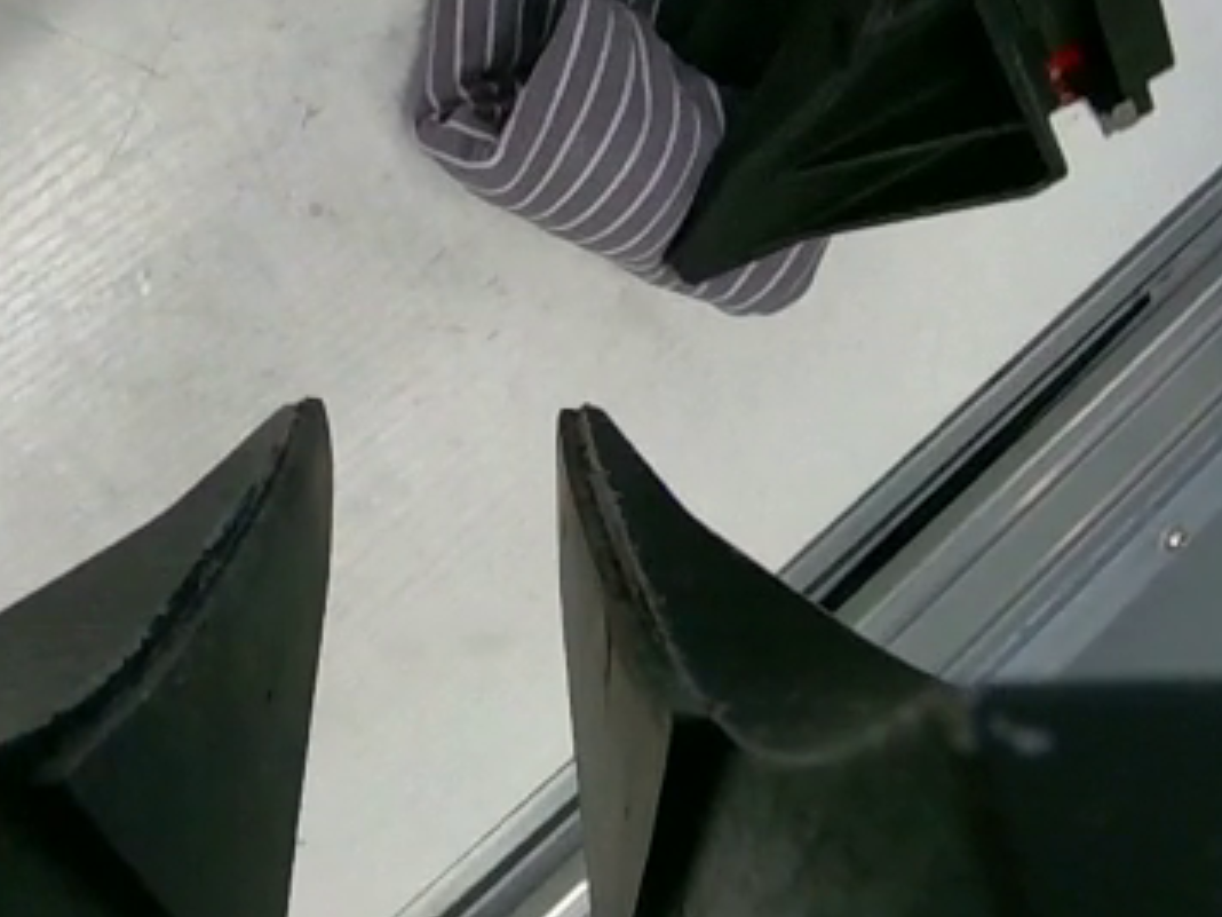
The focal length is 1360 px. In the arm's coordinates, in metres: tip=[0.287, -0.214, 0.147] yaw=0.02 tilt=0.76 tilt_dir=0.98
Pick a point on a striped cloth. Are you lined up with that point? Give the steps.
Striped cloth: at (557, 104)
Spot straight below the gripper: (145, 189)
Offset right in the image ≈ 0.072 m
Offset up in the image ≈ 0.017 m
Image right, in the arm's axes = (cos(yaw), sin(yaw)) = (cos(0.02), sin(0.02)) = (1.000, 0.020)
Image up, in the arm's axes = (-sin(yaw), cos(yaw)) = (-0.020, 1.000)
Move = offset right × image right + offset up × image up = 0.072 × (1.000, 0.020) + 0.017 × (-0.020, 1.000) = (0.072, 0.018) m
Goal = tip + move = (0.287, -0.214) + (0.072, 0.018) = (0.359, -0.196) m
Length of the move = √(0.072² + 0.018²) = 0.074 m
Lined up (within 0.02 m)? 0.074 ≥ 0.02, so no
